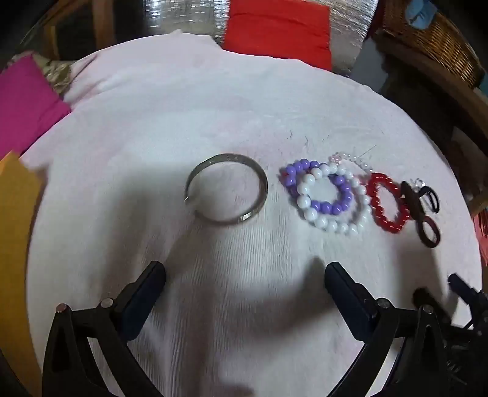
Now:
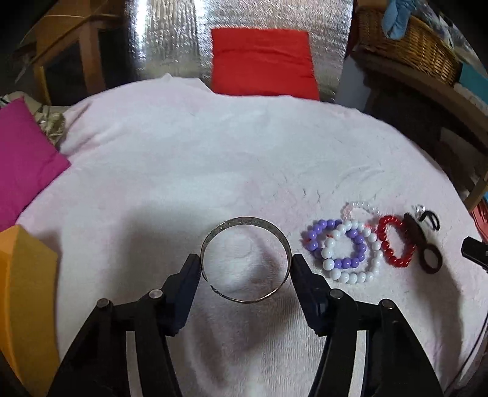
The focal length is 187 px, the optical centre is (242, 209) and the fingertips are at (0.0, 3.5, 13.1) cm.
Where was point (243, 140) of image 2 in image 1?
[242, 88]
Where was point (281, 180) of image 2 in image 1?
[270, 122]
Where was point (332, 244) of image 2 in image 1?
[310, 181]
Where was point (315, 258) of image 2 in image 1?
[291, 195]
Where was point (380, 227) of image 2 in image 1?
[371, 182]
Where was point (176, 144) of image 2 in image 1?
[176, 90]
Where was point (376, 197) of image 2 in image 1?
[371, 158]
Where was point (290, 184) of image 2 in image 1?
[279, 126]
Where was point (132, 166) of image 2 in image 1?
[129, 108]
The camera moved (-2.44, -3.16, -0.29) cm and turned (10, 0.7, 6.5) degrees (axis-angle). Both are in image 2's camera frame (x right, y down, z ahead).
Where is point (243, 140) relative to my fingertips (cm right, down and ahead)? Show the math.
In image 1: (242, 88)
Lens distortion: too large to triangulate
Depth by eye ≈ 26.9 cm
Right of the camera ≈ 0.1 cm
Down from the camera ≈ -10.4 cm
Offset = (right, down, depth) − fingertips = (0.1, -10.4, 26.9) − (0.0, 3.5, 13.1) = (0.1, -13.9, 13.8) cm
Is that point where the fingertips would close? no
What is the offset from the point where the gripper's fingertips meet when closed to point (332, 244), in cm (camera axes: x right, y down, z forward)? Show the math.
In image 1: (310, 181)
Lens distortion: too large to triangulate
Depth by eye ≈ 14.2 cm
Right of the camera ≈ 7.5 cm
Down from the camera ≈ 2.9 cm
Offset = (right, down, depth) − fingertips = (7.5, 2.9, 14.2) − (0.0, 3.5, 13.1) = (7.5, -0.6, 1.1) cm
Is that point where the fingertips would close? no
